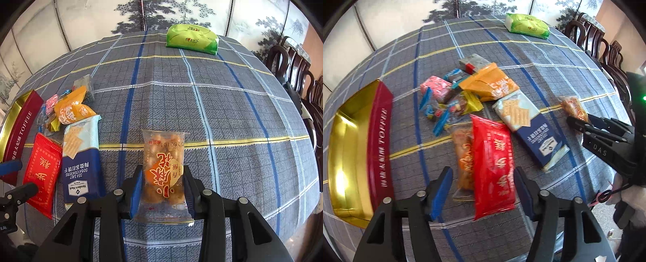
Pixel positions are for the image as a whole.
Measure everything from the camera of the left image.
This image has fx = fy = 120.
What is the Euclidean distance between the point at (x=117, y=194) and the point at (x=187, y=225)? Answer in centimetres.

7.9 cm.

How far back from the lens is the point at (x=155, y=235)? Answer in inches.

3.8 in.

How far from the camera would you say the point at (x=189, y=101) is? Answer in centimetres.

17.3 cm.

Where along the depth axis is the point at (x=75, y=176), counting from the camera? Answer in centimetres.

10.9 cm.

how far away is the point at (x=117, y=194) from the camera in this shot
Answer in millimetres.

73 mm.

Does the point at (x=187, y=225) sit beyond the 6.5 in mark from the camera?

No.

